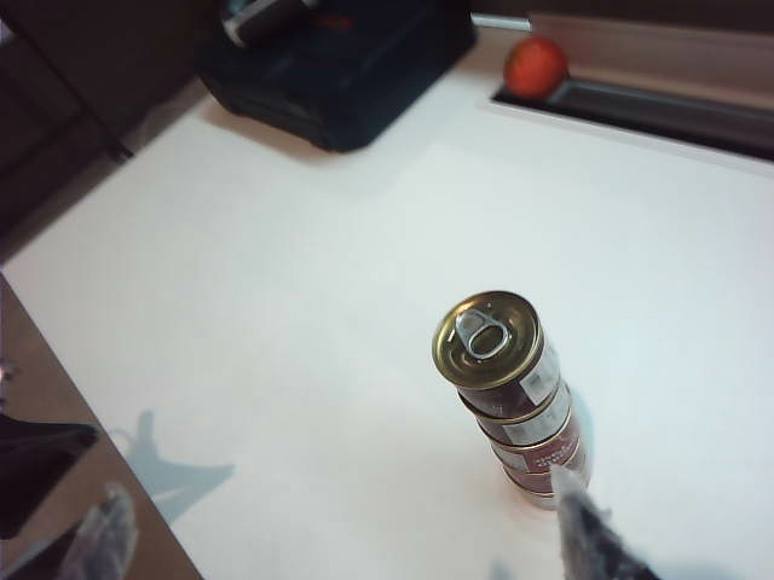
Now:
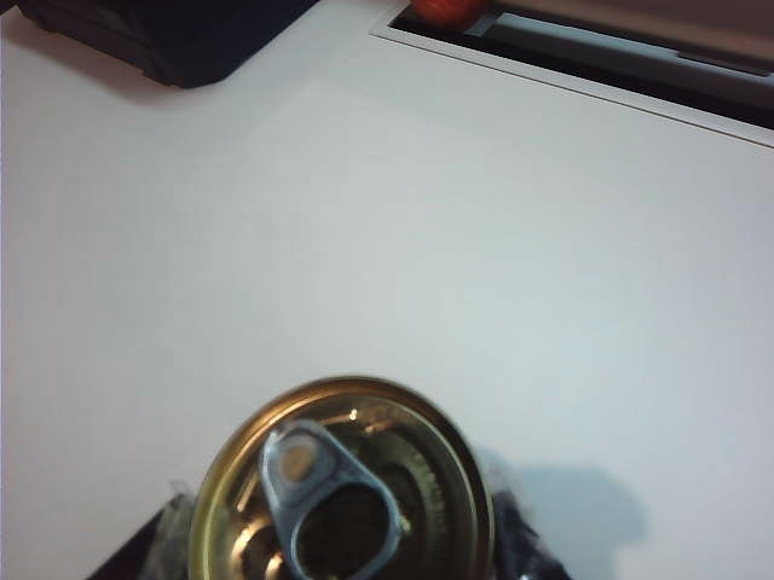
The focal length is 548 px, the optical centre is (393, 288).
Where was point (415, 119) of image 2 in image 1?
[509, 166]
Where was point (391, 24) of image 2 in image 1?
[490, 98]
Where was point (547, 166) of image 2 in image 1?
[605, 195]
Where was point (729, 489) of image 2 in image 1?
[720, 397]
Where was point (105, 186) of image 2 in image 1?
[294, 223]
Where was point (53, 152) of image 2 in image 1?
[255, 202]
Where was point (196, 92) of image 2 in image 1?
[350, 155]
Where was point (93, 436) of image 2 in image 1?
[305, 377]
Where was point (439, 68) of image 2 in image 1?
[526, 128]
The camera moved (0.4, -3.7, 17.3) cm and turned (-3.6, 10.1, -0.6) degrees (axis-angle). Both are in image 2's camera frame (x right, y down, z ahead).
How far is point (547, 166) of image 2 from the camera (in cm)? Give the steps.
Match in image 1: (605, 195)
Lens distortion: small
With the camera's turn undone = (605, 195) rotated by (3.6, -10.1, 0.6) degrees = (503, 166)
Disparity in x = 503 - 547 = -44 px
Pixels from centre = 503 - 393 = 110 px
Depth = (focal length * move right - pixels from centre * move ahead) / disparity = (548 * 0.4 - 110 * 17.3) / (-44) = (219.2 - 1903) / (-44) = -1683.8 / (-44) = 38.3 cm
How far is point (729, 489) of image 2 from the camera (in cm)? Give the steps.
Match in image 1: (720, 397)
Lens distortion: small
With the camera's turn undone = (720, 397) rotated by (3.6, -10.1, 0.6) degrees = (597, 357)
Disparity in x = 597 - 729 = -132 px
Pixels from centre = 597 - 393 = 204 px
Depth = (focal length * move right - pixels from centre * move ahead) / disparity = (548 * 0.4 - 204 * 17.3) / (-132) = (219.2 - 3529.2) / (-132) = -3310 / (-132) = 25.1 cm
